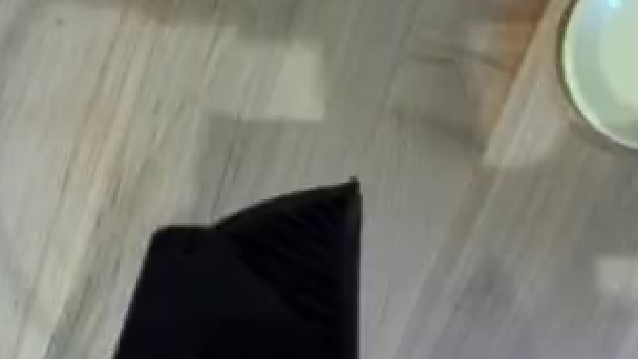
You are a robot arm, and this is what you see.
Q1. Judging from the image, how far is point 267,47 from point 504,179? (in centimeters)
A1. approximately 11.2 centimeters

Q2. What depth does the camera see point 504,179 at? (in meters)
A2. approximately 0.317 meters

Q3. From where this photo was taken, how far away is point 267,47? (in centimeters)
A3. approximately 30.8 centimeters

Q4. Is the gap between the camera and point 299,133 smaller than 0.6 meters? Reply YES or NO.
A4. YES

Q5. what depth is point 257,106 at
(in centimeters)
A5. approximately 31.2 centimeters

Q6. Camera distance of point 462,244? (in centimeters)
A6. approximately 32.2 centimeters

